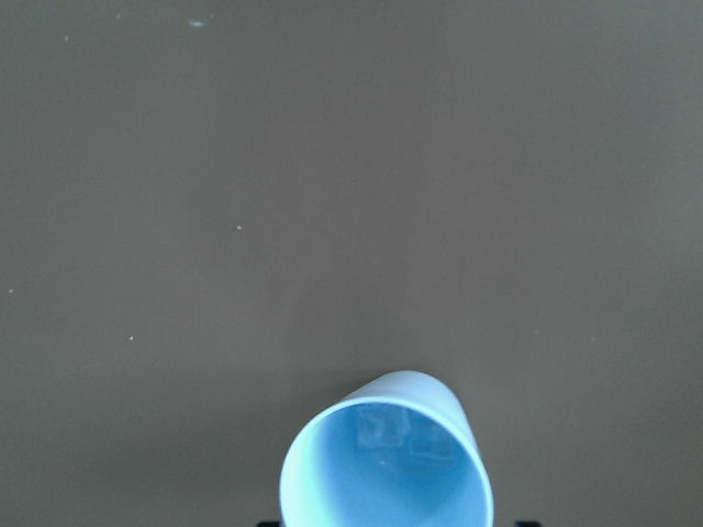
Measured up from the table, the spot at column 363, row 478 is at 24 millimetres.
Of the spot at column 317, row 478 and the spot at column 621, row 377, the spot at column 621, row 377 is lower.
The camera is 260 millimetres above the table.
